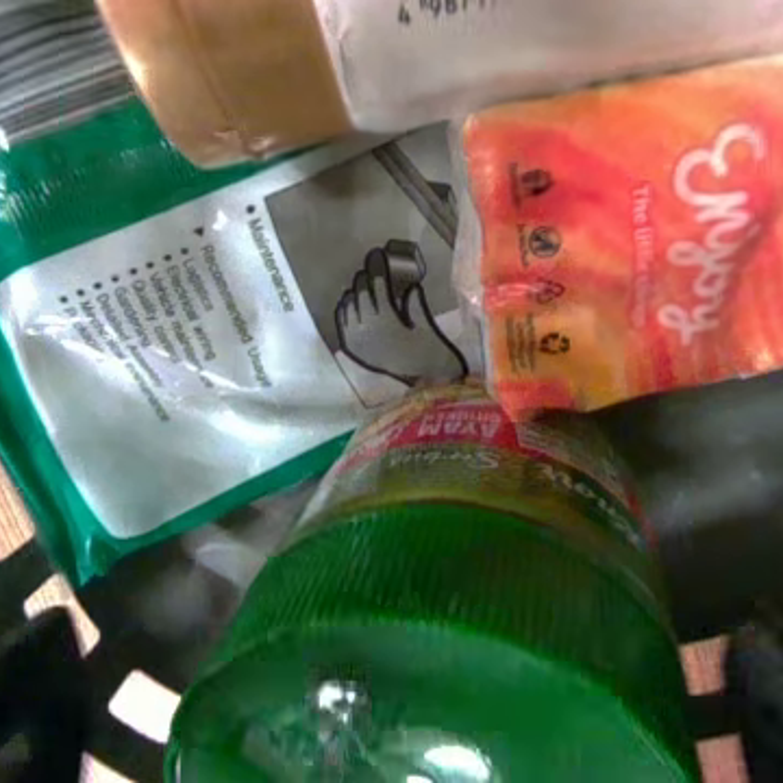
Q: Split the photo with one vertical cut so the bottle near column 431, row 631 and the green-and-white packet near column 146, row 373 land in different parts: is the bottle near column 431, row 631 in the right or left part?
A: Right.
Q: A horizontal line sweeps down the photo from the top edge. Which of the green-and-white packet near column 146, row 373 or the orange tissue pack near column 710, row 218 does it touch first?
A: The orange tissue pack.
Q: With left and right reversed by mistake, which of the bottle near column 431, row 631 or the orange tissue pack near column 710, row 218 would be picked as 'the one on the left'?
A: The orange tissue pack.
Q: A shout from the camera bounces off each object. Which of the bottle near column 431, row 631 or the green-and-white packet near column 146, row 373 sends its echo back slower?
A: The green-and-white packet.
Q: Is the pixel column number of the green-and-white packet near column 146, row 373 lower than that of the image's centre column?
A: Yes.
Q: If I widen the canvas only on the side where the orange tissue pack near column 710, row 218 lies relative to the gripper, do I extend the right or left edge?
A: Right.
